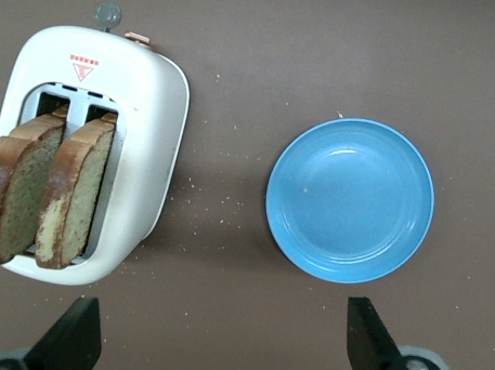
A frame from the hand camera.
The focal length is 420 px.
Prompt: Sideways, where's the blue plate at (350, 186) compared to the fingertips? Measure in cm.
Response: 13 centimeters right.

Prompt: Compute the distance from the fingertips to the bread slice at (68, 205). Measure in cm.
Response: 16 centimeters.

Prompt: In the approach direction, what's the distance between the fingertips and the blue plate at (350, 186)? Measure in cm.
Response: 34 centimeters.

